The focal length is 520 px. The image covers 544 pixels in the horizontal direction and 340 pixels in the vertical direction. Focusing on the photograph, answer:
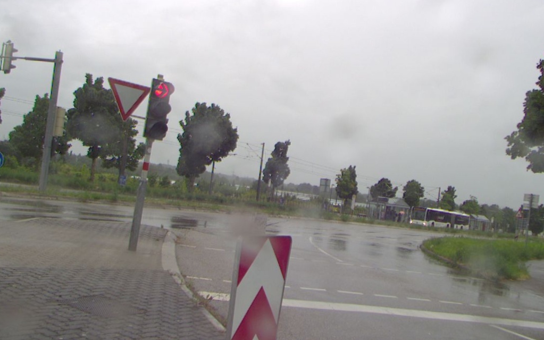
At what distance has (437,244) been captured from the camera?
915 inches

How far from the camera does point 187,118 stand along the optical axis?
51617 millimetres

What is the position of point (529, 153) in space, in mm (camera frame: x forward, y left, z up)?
(20443, -10179, 623)

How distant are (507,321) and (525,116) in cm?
1262

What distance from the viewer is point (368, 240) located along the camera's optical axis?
78.5 feet

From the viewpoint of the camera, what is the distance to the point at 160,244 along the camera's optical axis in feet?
39.5

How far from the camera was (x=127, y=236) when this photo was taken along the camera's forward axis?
1236 centimetres

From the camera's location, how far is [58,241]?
10.0 metres

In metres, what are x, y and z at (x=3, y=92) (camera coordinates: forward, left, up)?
(39.43, 19.66, 5.42)

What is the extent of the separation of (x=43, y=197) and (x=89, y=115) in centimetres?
2460

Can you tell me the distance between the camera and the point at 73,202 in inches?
821

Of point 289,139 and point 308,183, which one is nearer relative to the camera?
point 308,183

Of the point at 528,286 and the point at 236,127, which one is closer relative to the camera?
the point at 528,286

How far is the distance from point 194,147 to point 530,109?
36.0 metres

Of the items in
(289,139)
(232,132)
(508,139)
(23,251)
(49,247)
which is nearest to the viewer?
(23,251)

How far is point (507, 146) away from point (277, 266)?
13.9 m

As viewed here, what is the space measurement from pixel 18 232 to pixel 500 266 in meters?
13.1

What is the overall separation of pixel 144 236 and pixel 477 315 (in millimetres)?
7605

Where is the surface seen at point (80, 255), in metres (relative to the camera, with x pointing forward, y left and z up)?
(9.01, 3.25, -1.41)

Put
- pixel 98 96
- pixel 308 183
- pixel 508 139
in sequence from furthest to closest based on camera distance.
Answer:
pixel 98 96 > pixel 508 139 > pixel 308 183

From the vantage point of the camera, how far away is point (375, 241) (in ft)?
78.0

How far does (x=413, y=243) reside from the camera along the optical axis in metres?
27.1

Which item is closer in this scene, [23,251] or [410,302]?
[23,251]
